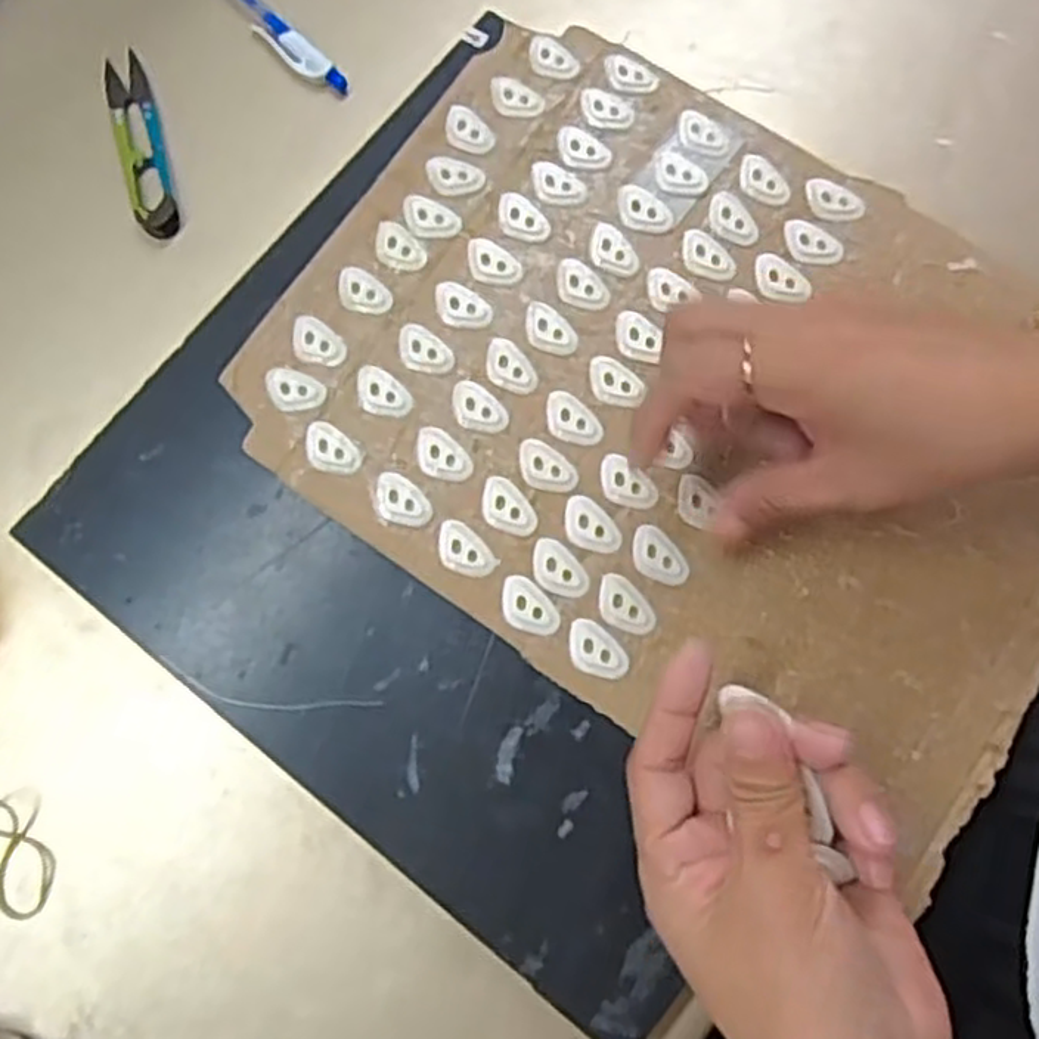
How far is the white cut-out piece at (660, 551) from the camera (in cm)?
36.1
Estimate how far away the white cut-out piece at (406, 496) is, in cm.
36.7
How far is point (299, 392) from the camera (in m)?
0.375
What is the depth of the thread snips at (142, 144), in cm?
43.3
